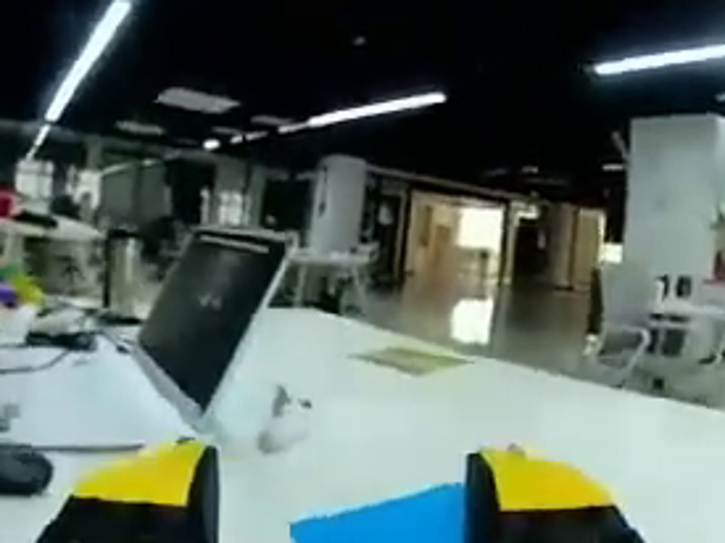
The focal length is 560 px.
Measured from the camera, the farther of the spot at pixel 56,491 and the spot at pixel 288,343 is the spot at pixel 288,343.
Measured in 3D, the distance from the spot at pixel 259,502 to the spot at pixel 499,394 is 0.58 m.
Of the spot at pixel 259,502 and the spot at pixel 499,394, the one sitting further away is the spot at pixel 499,394.
